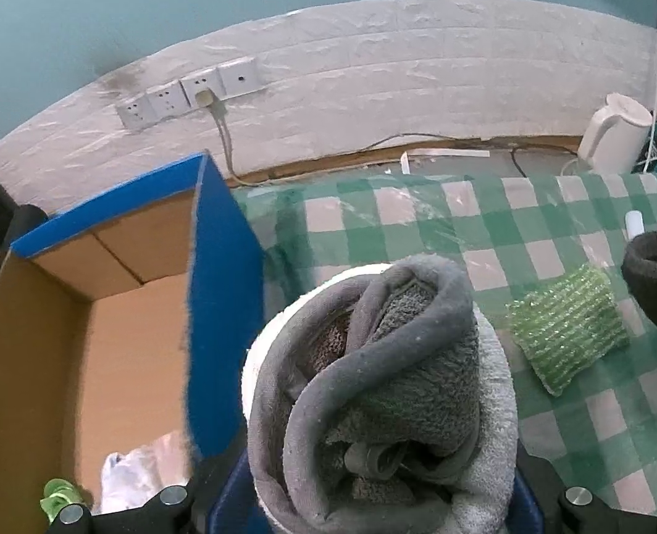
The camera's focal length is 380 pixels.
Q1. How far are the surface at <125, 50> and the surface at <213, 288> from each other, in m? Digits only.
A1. 0.720

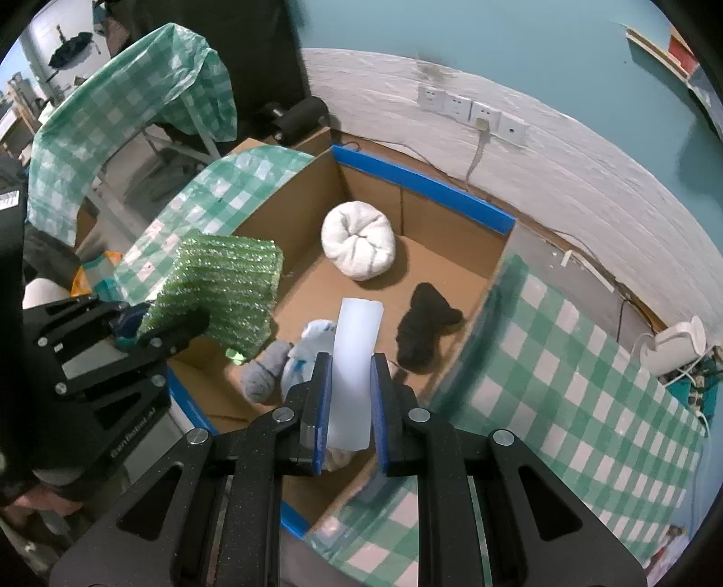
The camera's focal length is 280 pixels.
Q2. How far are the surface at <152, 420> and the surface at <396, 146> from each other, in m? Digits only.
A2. 1.041

